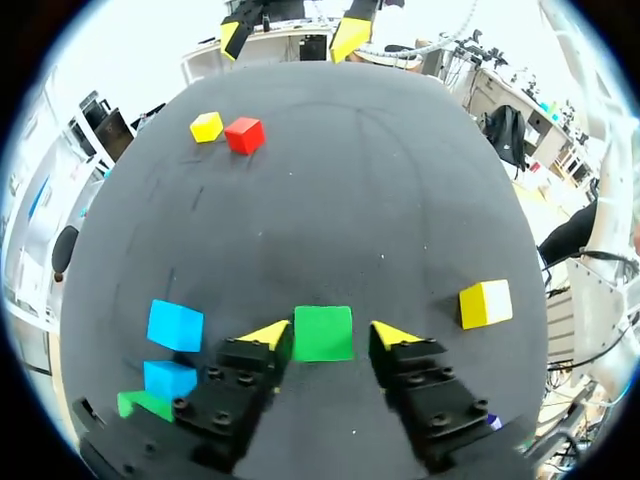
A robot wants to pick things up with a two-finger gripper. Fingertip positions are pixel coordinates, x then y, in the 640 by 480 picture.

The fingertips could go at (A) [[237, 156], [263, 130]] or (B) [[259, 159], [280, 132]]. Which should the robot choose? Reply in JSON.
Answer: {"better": "A", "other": "misses"}

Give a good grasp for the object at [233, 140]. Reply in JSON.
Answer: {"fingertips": [[217, 143], [281, 134]]}

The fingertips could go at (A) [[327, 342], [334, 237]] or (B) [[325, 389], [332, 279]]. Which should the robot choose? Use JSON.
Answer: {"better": "B", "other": "finger_hits_object"}

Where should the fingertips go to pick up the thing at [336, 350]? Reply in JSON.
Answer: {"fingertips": [[282, 334], [364, 333]]}

